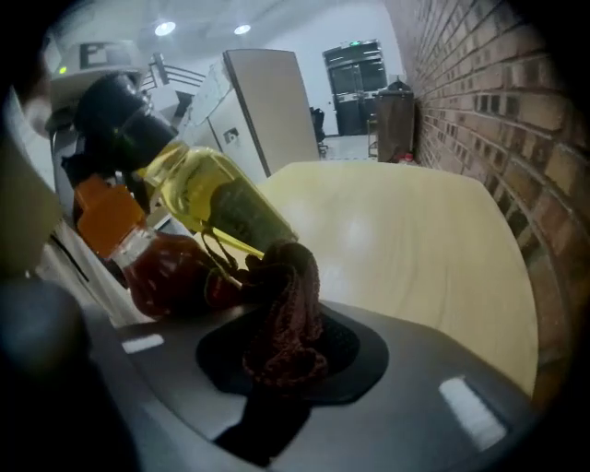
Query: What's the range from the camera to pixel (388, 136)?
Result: That's 118.0 centimetres.
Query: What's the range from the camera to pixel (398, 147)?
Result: That's 120.4 centimetres.
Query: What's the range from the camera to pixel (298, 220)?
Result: That's 24.0 centimetres.
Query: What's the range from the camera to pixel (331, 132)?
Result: That's 407.2 centimetres.
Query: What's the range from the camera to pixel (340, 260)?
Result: That's 16.3 centimetres.
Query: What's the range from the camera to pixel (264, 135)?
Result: That's 129.3 centimetres.
